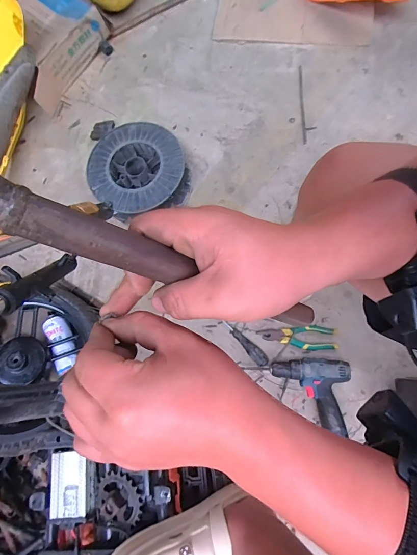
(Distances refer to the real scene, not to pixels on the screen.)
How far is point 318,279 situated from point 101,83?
120.6cm

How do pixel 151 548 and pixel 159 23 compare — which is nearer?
pixel 151 548

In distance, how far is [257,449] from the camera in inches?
7.40

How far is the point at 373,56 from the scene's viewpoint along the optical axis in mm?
1091

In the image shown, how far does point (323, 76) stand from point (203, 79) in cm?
39.7

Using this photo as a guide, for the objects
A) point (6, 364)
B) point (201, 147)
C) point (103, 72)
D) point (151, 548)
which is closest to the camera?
point (151, 548)

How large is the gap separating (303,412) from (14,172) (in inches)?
43.03

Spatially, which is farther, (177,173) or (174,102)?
(174,102)

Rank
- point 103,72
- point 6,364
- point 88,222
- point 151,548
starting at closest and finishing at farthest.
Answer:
point 88,222, point 151,548, point 6,364, point 103,72

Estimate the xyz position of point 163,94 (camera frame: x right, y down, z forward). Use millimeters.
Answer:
(-146, -599, 1071)

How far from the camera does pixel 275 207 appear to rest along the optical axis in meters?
0.933

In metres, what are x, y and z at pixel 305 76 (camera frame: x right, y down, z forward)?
(0.315, -0.656, 1.067)

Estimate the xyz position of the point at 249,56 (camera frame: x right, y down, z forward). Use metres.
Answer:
(0.137, -0.751, 1.109)

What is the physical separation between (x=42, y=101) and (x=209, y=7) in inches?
26.29

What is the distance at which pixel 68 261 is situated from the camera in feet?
2.053

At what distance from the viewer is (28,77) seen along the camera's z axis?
3.338 feet

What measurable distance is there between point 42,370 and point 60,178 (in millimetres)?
581

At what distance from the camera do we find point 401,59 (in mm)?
1091

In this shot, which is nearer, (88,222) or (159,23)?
(88,222)

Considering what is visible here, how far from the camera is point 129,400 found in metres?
0.165

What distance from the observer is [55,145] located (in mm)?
1066

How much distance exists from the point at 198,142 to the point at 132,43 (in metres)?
0.501

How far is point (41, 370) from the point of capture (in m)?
0.785
